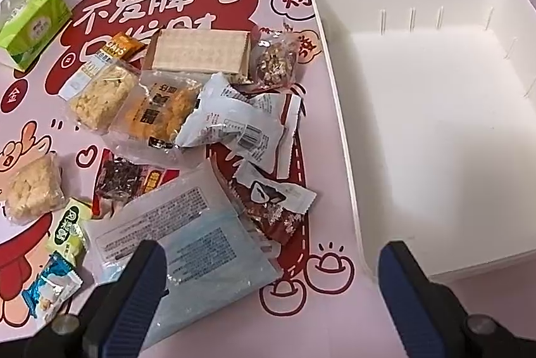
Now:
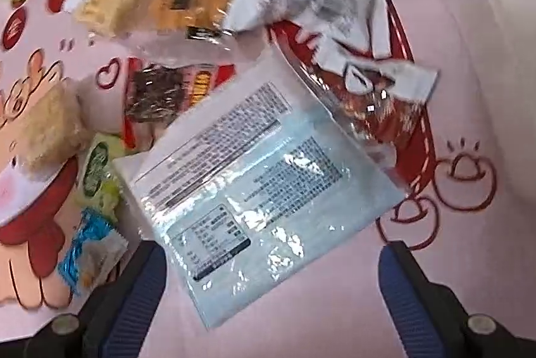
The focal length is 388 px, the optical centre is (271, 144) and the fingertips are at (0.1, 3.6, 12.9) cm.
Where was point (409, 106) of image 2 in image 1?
[293, 215]
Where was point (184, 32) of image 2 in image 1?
[147, 140]
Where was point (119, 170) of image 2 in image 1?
[84, 228]
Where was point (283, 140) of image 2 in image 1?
[200, 227]
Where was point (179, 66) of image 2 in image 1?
[140, 163]
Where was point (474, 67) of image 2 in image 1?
[350, 192]
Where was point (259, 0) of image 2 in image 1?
[201, 128]
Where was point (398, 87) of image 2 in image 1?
[287, 202]
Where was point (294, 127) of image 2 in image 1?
[209, 220]
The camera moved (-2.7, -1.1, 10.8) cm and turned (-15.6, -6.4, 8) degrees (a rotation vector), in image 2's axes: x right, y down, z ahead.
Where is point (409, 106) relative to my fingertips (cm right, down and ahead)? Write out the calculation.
Same point in image 1: (293, 215)
Lens distortion: too large to triangulate
Depth ≈ 22.8 cm
Right of the camera ≈ 8.5 cm
Down from the camera ≈ -2.4 cm
Offset = (right, down, depth) - fingertips = (8.5, -2.4, 22.8) - (0.1, 3.6, 12.9) = (8.4, -6.0, 9.9) cm
Between the fingers? no
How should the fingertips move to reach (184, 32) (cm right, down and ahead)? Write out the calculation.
Same point in image 1: (147, 140)
Lens distortion: too large to triangulate
Depth ≈ 25.8 cm
Right of the camera ≈ -6.1 cm
Down from the camera ≈ -7.8 cm
Offset = (right, down, depth) - fingertips = (-6.1, -7.8, 25.8) - (0.1, 3.6, 12.9) = (-6.2, -11.4, 12.9) cm
Between the fingers? no
